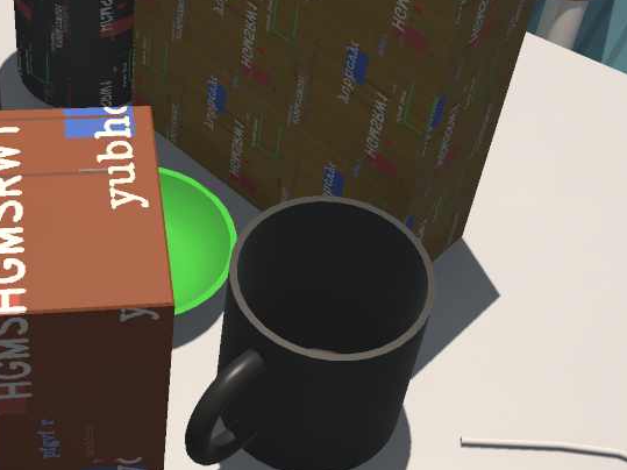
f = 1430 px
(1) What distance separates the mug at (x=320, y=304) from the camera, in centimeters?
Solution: The distance from the camera to the mug at (x=320, y=304) comes out to 63.1 centimetres.
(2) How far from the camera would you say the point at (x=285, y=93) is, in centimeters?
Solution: The depth at the point at (x=285, y=93) is 61.6 centimetres.
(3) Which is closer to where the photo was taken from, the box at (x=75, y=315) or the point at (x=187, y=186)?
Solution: Between the box at (x=75, y=315) and the point at (x=187, y=186), the one closer to the camera is the box at (x=75, y=315).
